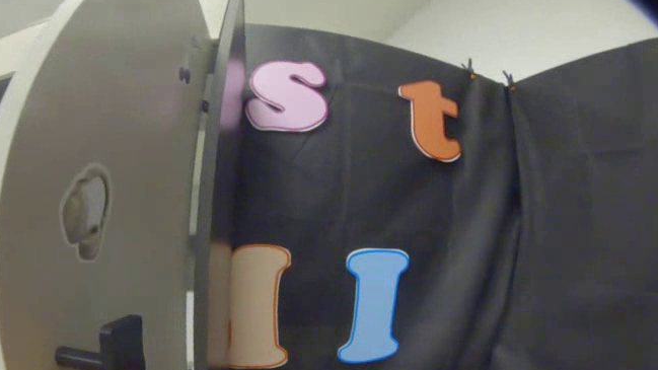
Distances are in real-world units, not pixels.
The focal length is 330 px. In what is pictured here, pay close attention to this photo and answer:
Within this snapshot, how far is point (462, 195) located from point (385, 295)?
0.39 meters

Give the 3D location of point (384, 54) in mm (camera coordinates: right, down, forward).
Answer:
(186, -472, 942)

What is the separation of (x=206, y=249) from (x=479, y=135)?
2.984 feet

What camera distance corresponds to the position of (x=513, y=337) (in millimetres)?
755

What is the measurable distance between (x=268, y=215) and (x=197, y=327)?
0.44m

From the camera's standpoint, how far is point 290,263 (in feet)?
2.36

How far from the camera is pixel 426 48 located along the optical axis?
1775 mm

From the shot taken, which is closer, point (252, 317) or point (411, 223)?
point (252, 317)

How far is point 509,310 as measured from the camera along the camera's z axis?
2.664ft

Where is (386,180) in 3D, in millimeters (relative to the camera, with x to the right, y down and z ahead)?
(147, -16, 821)

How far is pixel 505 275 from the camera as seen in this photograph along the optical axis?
845 mm

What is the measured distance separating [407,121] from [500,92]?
49.7cm

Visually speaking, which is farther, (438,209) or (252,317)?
(438,209)

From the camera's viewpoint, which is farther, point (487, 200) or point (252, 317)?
point (487, 200)

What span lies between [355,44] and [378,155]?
0.42 m

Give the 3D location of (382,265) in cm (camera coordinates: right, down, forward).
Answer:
(13.8, 22.0, 77.9)

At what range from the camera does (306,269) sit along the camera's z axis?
726 mm

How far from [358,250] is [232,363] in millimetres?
439

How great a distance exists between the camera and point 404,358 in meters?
0.75

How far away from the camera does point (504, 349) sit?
0.76 metres

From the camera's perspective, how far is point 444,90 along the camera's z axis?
3.181 ft
